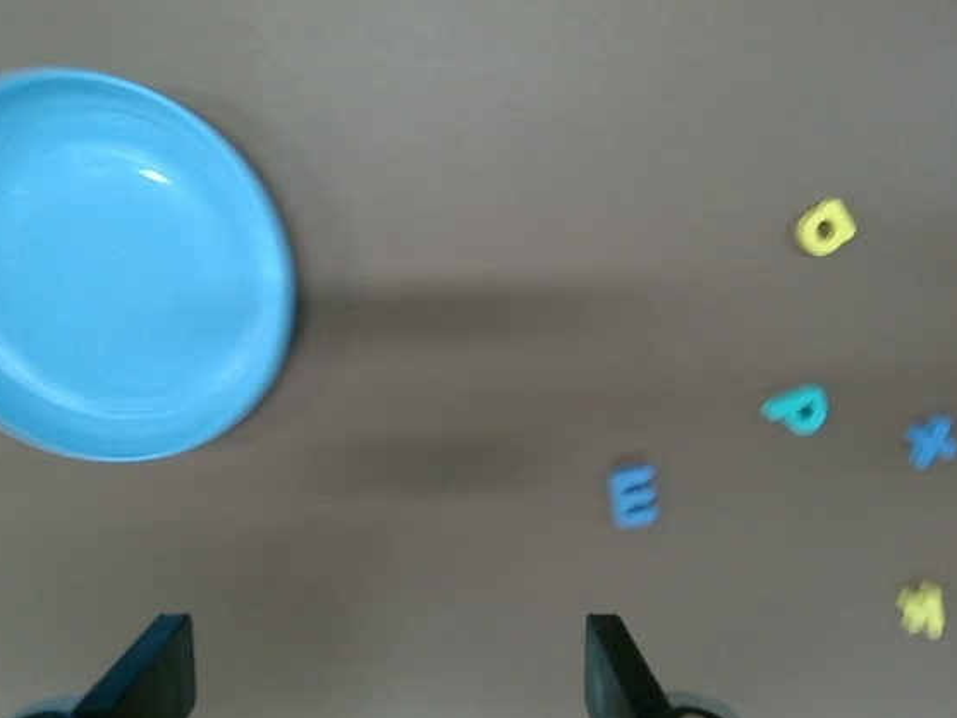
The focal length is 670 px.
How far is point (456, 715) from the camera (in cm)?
44.4
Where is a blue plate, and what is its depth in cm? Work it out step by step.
Position in the image: (90, 270)
Opposite edges: (89, 73), (89, 457)
Apparent size = 457 - 73 = 384 px
True size ≈ 19.6 cm
Depth = focal length · true size / apparent size = 670 · 19.6 / 384 = 34.2 cm
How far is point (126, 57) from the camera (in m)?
0.33
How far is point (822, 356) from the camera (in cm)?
37.7
